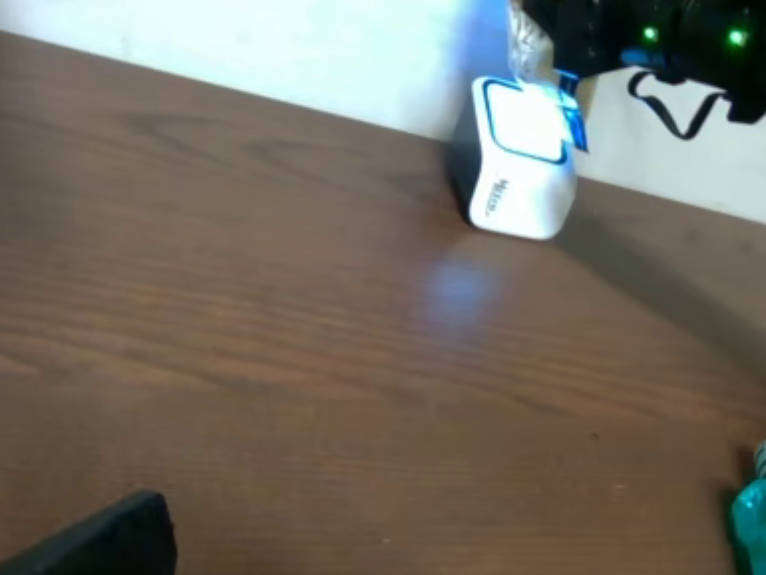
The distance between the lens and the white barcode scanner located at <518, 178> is 51 centimeters.
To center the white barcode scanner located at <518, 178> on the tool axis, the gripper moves 3 centimeters to the right and 6 centimeters down.
